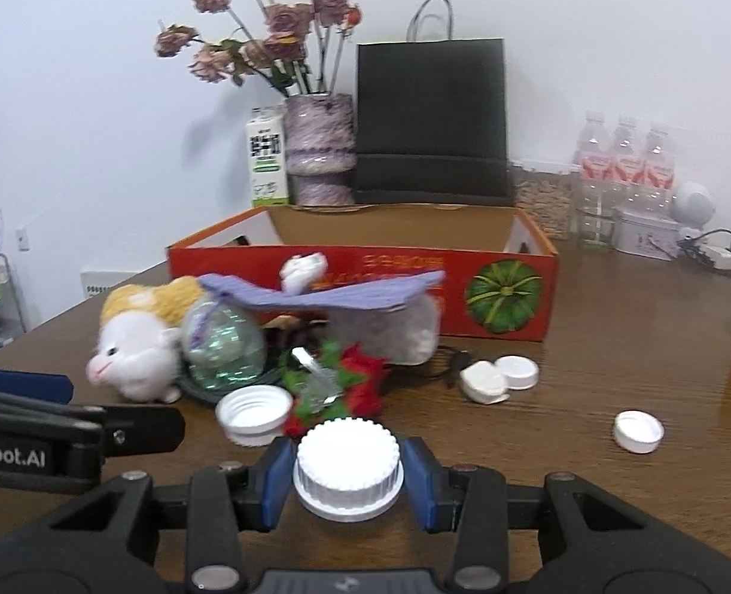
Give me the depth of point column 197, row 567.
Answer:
2.1 inches.
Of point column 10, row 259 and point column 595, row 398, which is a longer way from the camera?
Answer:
Point column 10, row 259.
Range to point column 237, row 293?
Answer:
10.2 inches.
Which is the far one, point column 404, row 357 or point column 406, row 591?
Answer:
Point column 404, row 357.
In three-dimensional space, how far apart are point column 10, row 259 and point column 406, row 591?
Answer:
77.2 inches.
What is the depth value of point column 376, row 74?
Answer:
26.9 inches.
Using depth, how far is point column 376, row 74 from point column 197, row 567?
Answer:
29.8 inches.
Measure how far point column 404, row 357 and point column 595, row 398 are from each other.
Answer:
5.2 inches.
